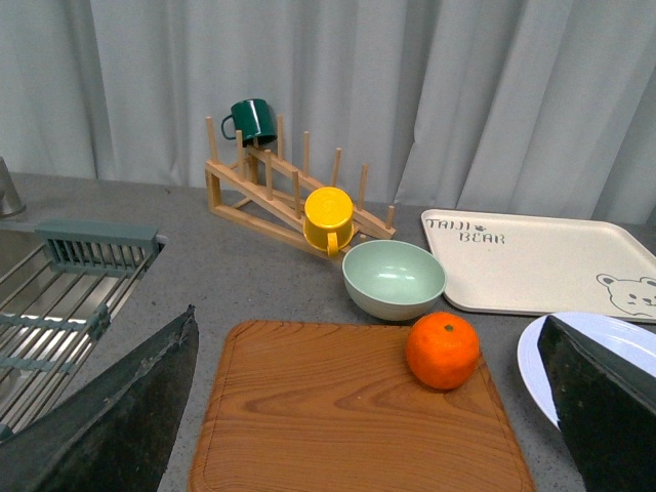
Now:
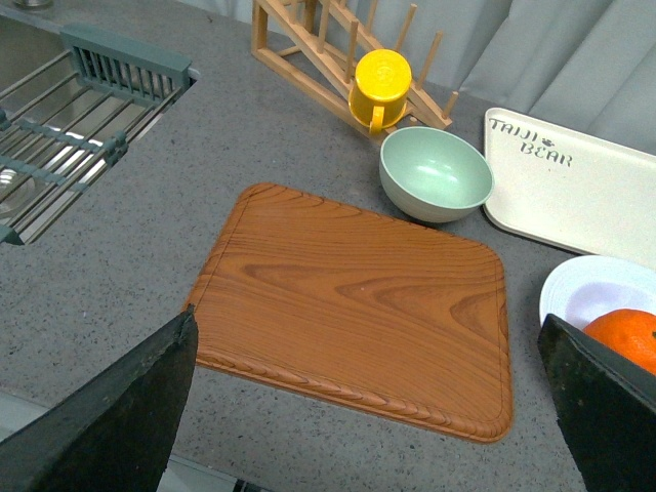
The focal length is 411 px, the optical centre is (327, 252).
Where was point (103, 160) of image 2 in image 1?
[87, 335]
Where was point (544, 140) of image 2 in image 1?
[477, 227]
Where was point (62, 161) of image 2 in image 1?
[43, 346]
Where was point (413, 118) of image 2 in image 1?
[362, 234]
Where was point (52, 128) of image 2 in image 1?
[31, 317]
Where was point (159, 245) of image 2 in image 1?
hidden
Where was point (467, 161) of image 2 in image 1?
[418, 260]
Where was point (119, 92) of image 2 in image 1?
[92, 270]
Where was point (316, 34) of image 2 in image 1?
[263, 185]
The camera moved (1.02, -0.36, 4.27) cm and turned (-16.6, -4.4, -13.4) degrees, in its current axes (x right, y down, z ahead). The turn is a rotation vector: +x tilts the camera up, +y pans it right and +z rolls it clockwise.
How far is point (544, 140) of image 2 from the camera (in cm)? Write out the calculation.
Same point in image 1: (477, 227)
Lens distortion: small
With the camera's turn undone = (477, 227) rotated by (16.6, 4.4, 13.4) degrees = (539, 144)
Parallax in x = 539 - 544 = -5 px, too small to triangulate
Depth ≈ 64.8 cm
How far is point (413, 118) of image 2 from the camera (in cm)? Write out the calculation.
Same point in image 1: (362, 234)
Lens distortion: small
With the camera's turn undone = (362, 234) rotated by (16.6, 4.4, 13.4) degrees = (415, 123)
Parallax in y = 123 - 118 = 5 px, too small to triangulate
Depth ≈ 61.7 cm
